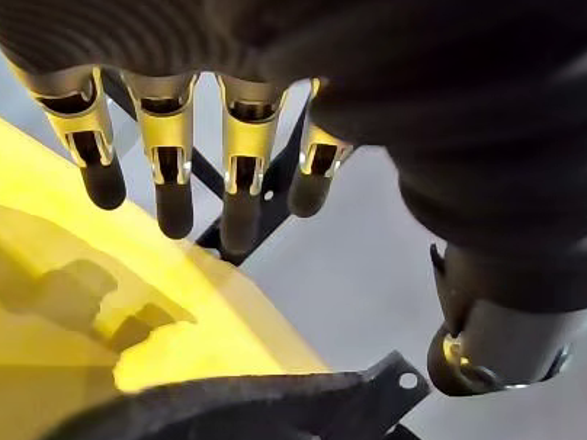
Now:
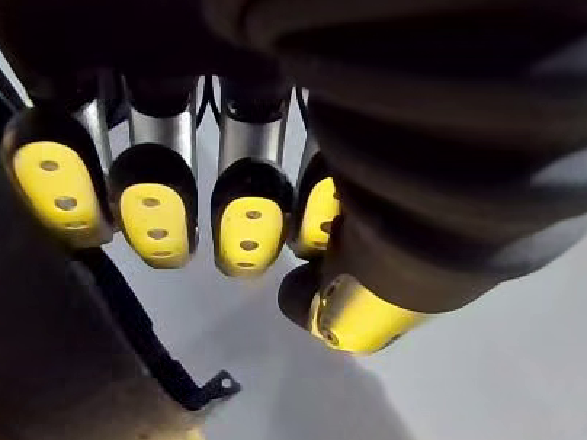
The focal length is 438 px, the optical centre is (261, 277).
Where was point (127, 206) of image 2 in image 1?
moved
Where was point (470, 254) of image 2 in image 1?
on the gripper
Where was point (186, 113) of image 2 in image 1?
moved
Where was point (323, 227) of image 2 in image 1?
moved
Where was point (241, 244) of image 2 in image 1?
moved
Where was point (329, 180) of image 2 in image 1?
moved
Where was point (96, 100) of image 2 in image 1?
on the gripper
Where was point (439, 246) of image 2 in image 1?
on the gripper
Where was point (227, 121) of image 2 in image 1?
on the gripper
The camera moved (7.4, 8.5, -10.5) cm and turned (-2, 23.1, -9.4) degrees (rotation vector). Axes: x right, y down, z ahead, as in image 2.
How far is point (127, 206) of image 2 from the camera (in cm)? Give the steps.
In image 1: it moved, so can't triangulate
Depth by eye ≈ 9.6 cm
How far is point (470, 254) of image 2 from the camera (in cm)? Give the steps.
In image 1: it moves with the camera, so can't triangulate
Depth by eye ≈ 6.6 cm
